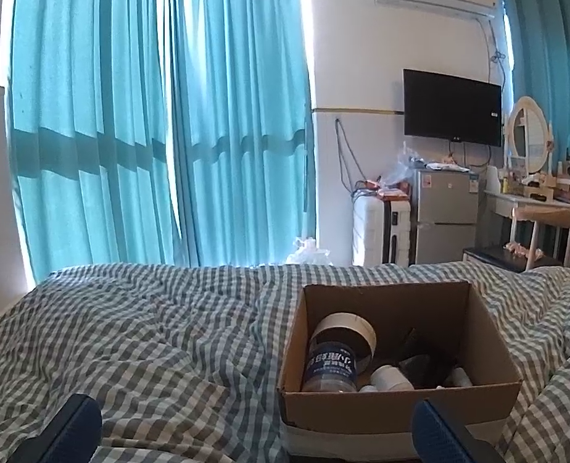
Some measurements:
The surface at (522, 364) and the surface at (172, 7): which of them is farther from the lens?
the surface at (172, 7)
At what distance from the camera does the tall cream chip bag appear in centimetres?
This image doesn't seem to have a tall cream chip bag in it.
Which has the larger depth value, the small fridge or the surface at (12, 53)?
the small fridge
Give the pixel coordinates of a blue label.
(332, 362)
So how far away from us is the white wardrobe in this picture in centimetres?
I don't see any white wardrobe in this image.
The surface at (207, 210) or the surface at (50, 150): which one is nearer the camera?
the surface at (50, 150)
Where in the image do you see an open cardboard box, and how far from the camera (in centimetres)?
(400, 412), 28 cm
